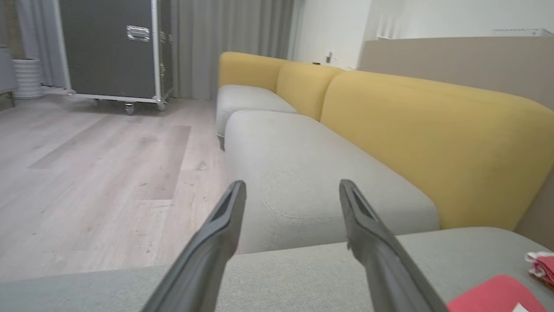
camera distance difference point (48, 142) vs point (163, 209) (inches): 18
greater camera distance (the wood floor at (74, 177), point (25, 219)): wood floor at (74, 177)
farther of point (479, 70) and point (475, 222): point (479, 70)
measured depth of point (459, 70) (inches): 40
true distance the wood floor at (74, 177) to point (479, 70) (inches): 74
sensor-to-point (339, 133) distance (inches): 54
